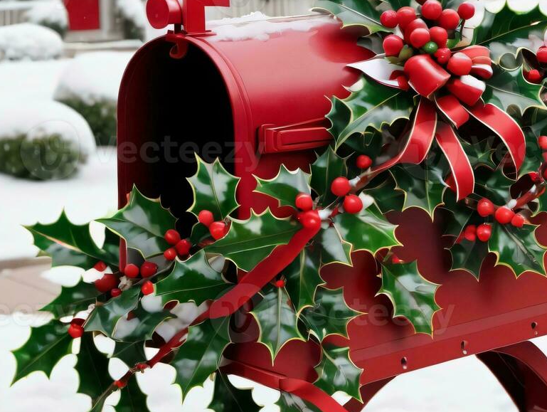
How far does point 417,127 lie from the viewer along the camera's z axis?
5.10 ft

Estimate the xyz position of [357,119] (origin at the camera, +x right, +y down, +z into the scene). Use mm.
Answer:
(126, -130, 1477)

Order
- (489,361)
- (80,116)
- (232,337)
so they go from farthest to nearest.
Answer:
1. (80,116)
2. (489,361)
3. (232,337)

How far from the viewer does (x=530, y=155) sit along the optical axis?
172 centimetres

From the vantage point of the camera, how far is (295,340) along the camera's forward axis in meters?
1.53

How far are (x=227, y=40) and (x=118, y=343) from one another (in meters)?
0.52

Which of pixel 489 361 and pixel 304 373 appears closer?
pixel 304 373

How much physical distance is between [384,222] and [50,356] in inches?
23.5

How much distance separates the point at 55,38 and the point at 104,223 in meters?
10.9

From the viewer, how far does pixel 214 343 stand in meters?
1.48

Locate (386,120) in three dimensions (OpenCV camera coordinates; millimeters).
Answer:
(173, -131, 1513)

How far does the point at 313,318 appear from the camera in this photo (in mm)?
1506

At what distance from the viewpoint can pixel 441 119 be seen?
5.25ft

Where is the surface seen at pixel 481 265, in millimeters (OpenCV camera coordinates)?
(368, 104, 1757)

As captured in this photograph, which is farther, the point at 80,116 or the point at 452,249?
the point at 80,116

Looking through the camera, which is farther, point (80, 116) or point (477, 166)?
point (80, 116)

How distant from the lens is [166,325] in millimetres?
1583

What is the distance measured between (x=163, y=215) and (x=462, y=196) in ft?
1.53

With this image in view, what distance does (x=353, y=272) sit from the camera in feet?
5.23

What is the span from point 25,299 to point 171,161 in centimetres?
409

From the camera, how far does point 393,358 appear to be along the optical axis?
1665 millimetres

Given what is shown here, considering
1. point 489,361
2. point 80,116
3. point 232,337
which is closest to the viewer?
point 232,337

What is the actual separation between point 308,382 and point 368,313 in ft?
0.55
